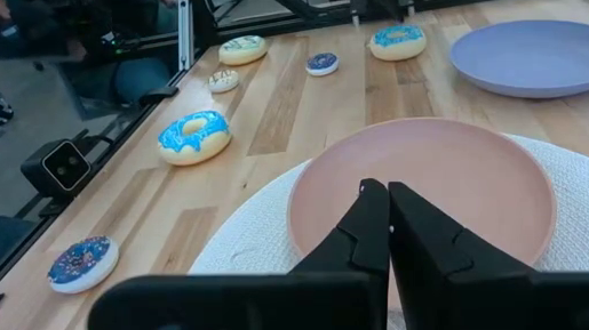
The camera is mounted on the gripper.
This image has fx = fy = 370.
### From the wrist camera view, how far is the plate seen at column 524, row 58 from the fingertips?
Approximately 17 inches.

### Is the gripper currently to the right of the mini blue sprinkled donut seen at column 193, row 139, so that it must move left? Yes or no?
Yes.

### Given the gripper's current pointing direction, how far ahead of the fingertips is the mini blue sprinkled donut seen at column 193, row 139?
Approximately 11 inches.

